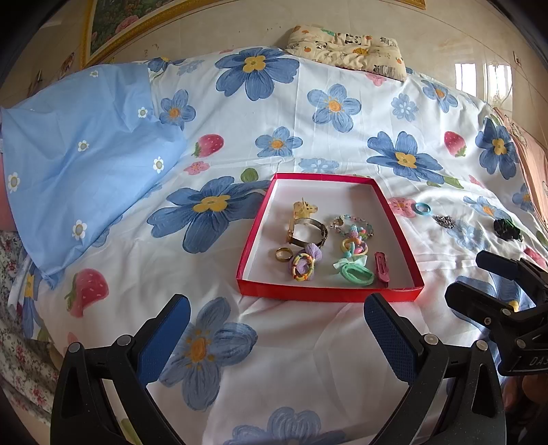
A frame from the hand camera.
Operator: Find the depth of the spot at [447, 135]. Roughly is fine. Tell me briefly.
Robot: Around 0.59m.
Operator: shallow red box visible?
Robot: Yes
Operator: Point to a dark red hair clip, then give the depth in m.
Robot: [382, 267], 0.25m
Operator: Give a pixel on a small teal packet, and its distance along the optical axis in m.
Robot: I can't spot any small teal packet.
Operator: How far is the spot at [207, 106] away from the spot at [132, 99]? Roughly is fine. Tell me briefly.
Robot: Best guess: 0.34m.
